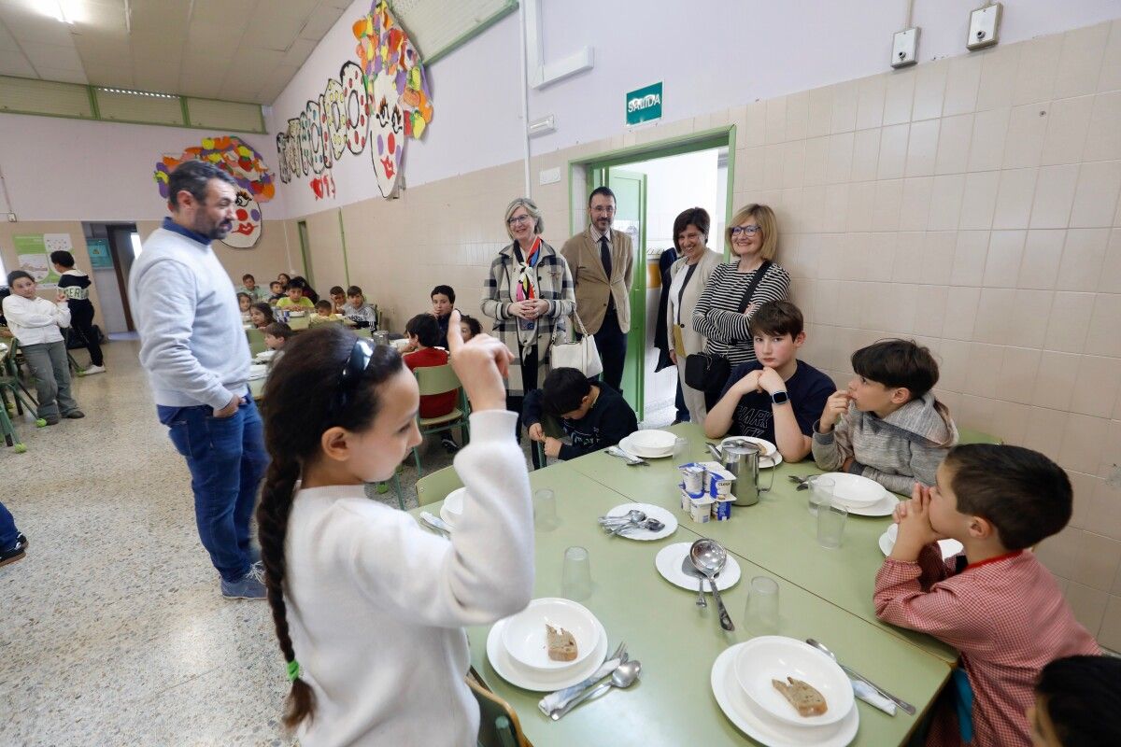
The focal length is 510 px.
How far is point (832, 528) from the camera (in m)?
1.303
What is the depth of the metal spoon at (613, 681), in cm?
89.6
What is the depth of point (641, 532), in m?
1.406
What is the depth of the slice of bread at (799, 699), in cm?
83.8
